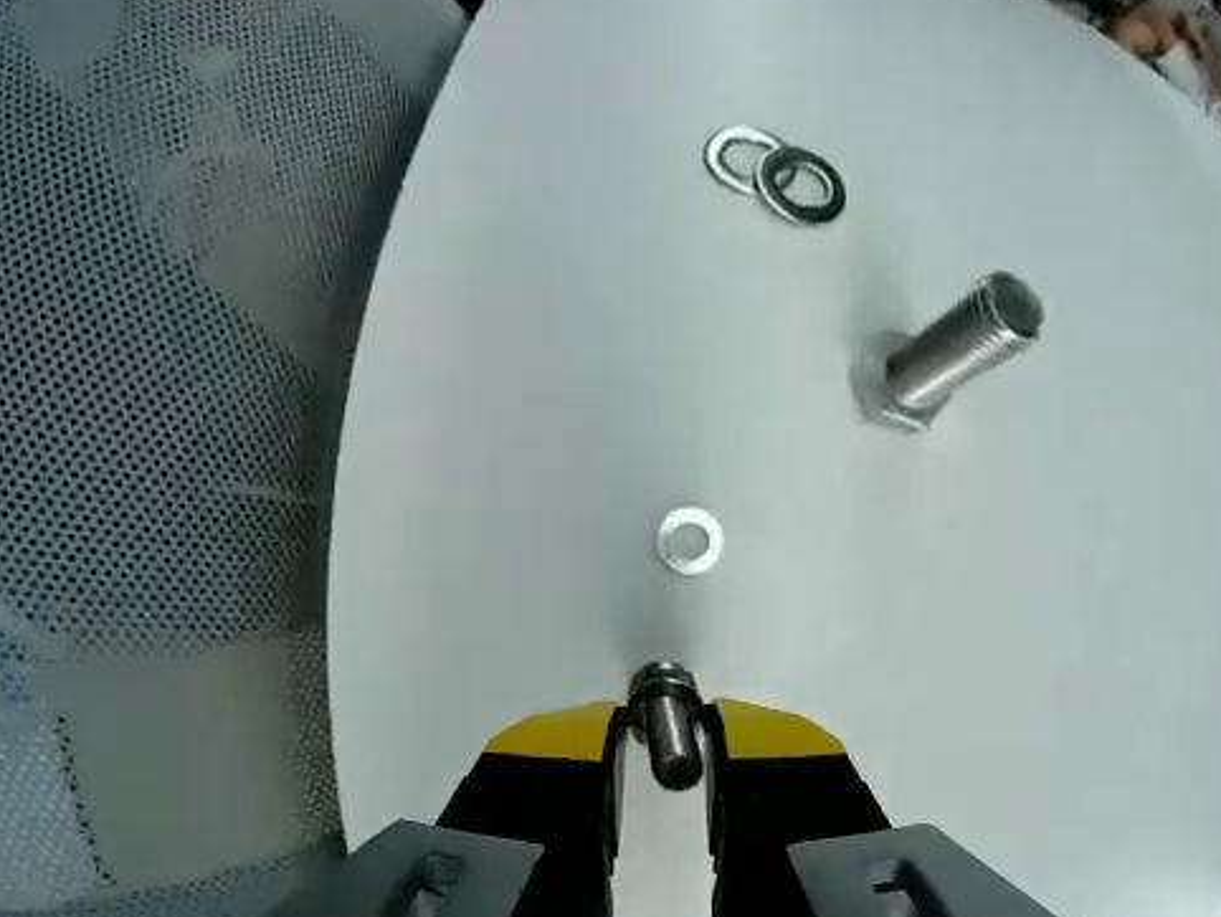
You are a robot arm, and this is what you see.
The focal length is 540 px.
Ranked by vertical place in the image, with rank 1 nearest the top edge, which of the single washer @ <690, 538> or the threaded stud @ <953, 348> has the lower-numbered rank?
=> the threaded stud
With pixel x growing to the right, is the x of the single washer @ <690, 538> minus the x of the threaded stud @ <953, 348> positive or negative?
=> negative
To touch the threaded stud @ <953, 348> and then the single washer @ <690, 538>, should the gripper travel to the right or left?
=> left
